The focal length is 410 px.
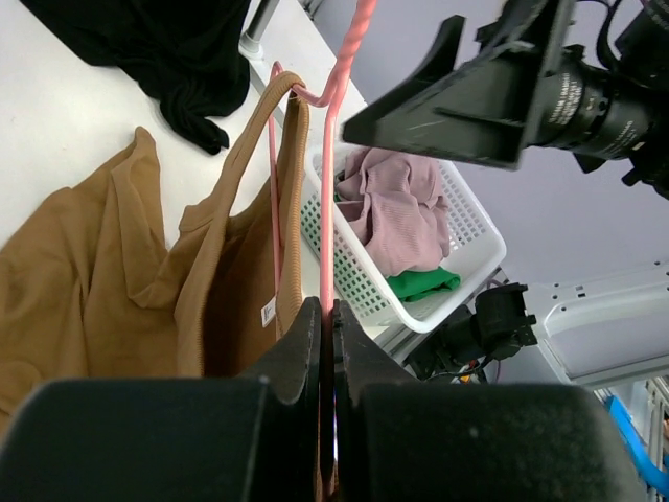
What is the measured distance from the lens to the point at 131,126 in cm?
48.3

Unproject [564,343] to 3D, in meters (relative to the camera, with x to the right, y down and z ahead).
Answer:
(0.471, 0.183, 0.832)

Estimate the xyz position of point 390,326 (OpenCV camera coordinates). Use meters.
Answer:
(0.079, 0.104, 0.590)

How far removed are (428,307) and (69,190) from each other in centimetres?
42.5

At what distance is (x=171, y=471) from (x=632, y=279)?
1.893 ft

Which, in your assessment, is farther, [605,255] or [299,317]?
[605,255]

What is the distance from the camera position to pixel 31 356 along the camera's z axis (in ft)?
1.035

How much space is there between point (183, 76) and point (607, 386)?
3.028ft

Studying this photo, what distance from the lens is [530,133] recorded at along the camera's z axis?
0.721ft

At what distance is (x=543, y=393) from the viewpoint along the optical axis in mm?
33

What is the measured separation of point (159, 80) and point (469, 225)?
1.750 ft

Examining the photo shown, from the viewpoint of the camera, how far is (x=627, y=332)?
0.755 metres

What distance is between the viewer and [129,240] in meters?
0.394

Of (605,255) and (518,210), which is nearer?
(605,255)

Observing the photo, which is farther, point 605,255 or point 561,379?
point 561,379

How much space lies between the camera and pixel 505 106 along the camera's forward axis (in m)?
0.220

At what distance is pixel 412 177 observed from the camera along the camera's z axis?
1.801 ft
